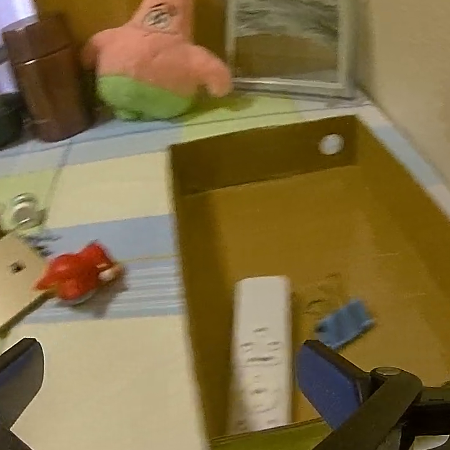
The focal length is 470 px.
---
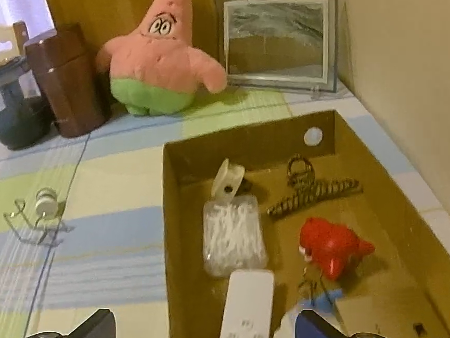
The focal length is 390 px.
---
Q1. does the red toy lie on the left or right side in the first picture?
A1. left

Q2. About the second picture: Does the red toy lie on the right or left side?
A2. right

